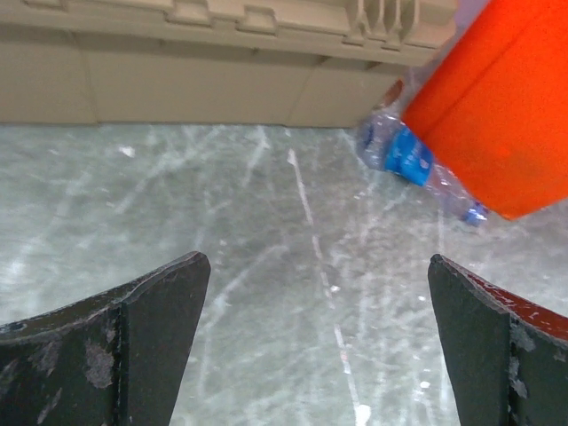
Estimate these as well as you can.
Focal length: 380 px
<question>How much approach distance remains between the fingertips and the tan toolbox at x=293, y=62 in cm?</question>
<answer>25.8</answer>
<question>Could you tell me how far to the left or right the tan toolbox is from the fingers in cm? Use signs: + is right.</question>
<answer>-3.4</answer>
<question>Moving forward 40 centimeters along where it's aimed, does the hand stay short of the blue label at x=410, y=155?</question>
<answer>no</answer>
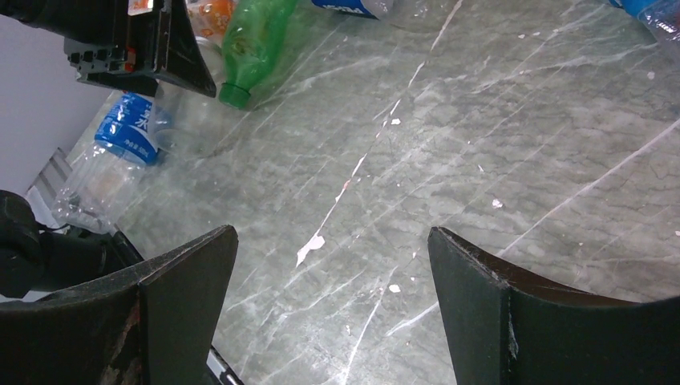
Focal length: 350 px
<question>How much approach distance remains between the fingertips and the green cap in cm?</question>
<answer>24.8</answer>
<question>Could you tell me how far to the left or right the bottle at x=256, y=30 is from the fingers in cm? Count right as positive.</question>
<answer>-9.1</answer>
<question>Moving forward 60 centimeters along where it's aimed, does the hand stay short of the bottle at x=256, y=30?</question>
<answer>no</answer>
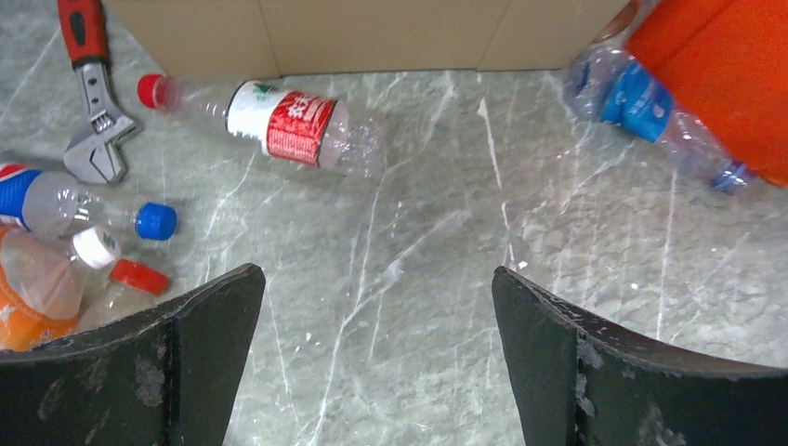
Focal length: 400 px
<question>How much approach distance remains between the fingertips and the blue label at x=638, y=107 in cm?</question>
<answer>24.7</answer>
<question>Could you tell me how far to the left or right the blue-labelled bottle at x=614, y=95 is from the fingers in cm? Use signs: + is right.</question>
<answer>+22.0</answer>
<question>Moving forward 53 centimeters along where it's aimed, does the hand stay short of the blue-labelled bottle at x=614, y=95?</question>
<answer>no</answer>
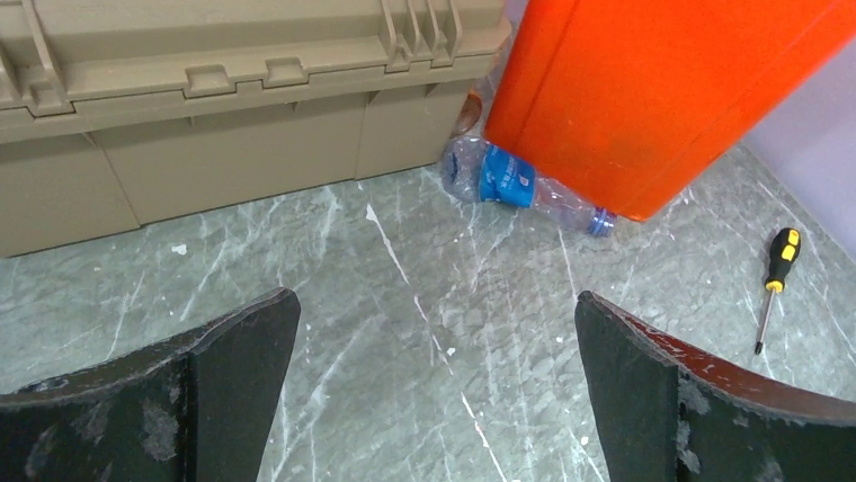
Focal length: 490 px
<question>How much approach distance remains between the fingertips and the blue-labelled bottle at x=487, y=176 in cm?</question>
<answer>30.0</answer>
<question>Could you tell me how far to the left or right the tan toolbox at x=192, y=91 is from the fingers in cm? Positive means right.</question>
<answer>-16.3</answer>
<question>Moving forward 10 centimeters along where it's aimed, does the hand stay short of the tan toolbox?</question>
<answer>yes</answer>
